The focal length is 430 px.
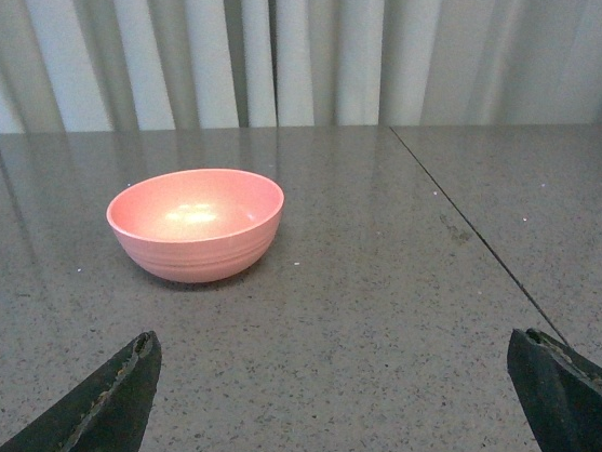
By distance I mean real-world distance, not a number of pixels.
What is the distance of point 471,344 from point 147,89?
2.053ft

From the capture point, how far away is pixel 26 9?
645 mm

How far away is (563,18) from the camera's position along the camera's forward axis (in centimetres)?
69.7

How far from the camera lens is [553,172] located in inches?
21.66

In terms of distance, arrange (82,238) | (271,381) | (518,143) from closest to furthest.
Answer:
(271,381)
(82,238)
(518,143)

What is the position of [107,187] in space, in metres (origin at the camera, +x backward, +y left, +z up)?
(-0.510, 0.233, 0.046)

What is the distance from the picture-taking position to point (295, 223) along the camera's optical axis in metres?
0.429

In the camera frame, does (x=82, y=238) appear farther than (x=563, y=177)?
No

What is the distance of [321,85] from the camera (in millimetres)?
723

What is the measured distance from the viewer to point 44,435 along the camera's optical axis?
0.211 feet

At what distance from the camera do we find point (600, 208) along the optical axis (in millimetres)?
461

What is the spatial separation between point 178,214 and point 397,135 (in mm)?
412

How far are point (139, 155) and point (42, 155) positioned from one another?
14.3 centimetres

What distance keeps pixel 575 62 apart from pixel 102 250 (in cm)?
77.6

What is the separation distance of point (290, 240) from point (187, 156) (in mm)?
278

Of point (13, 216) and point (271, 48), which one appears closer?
point (13, 216)

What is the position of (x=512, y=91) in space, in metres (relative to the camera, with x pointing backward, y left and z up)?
(-0.749, -0.360, 0.228)

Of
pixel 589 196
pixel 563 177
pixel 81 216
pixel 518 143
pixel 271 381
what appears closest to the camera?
pixel 271 381

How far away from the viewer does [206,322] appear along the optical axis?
300 millimetres

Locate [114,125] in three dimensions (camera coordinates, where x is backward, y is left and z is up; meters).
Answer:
(-0.735, 0.322, 0.172)

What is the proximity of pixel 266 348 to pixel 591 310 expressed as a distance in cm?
23.6

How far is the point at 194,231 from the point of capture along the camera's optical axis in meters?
0.398

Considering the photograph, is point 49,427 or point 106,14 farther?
point 106,14
